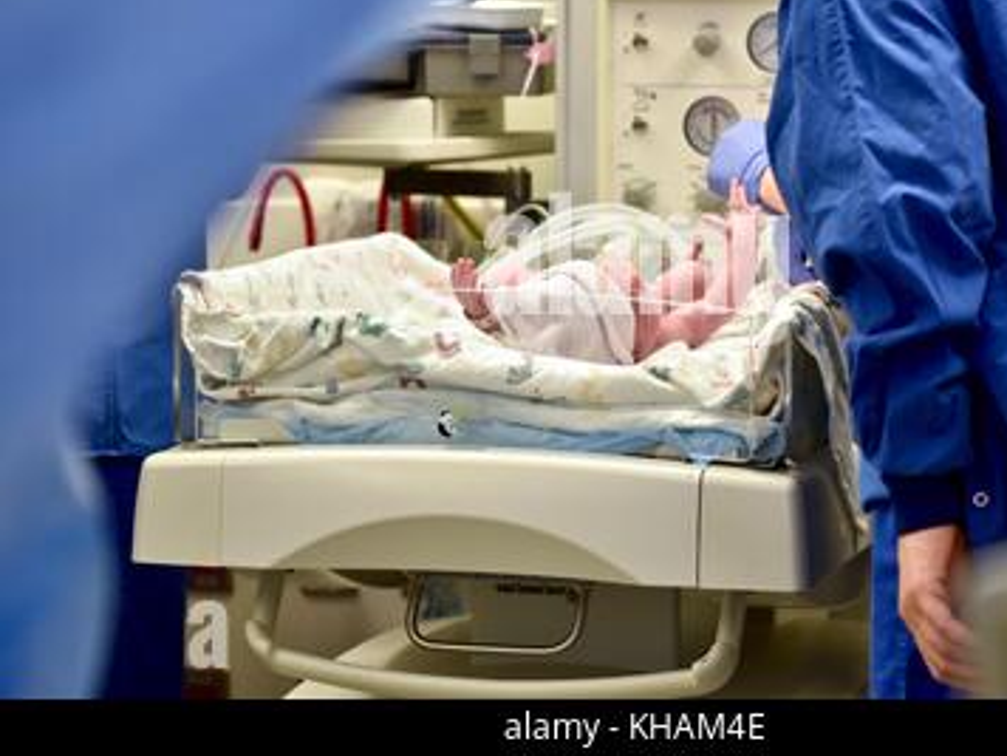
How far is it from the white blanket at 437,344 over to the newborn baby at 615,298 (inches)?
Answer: 7.5in
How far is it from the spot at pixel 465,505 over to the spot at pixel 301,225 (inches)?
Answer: 31.1in
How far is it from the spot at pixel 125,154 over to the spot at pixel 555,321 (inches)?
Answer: 21.9in
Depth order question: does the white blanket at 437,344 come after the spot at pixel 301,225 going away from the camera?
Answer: no
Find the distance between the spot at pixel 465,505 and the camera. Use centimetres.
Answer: 305.0cm
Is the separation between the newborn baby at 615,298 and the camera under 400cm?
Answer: yes
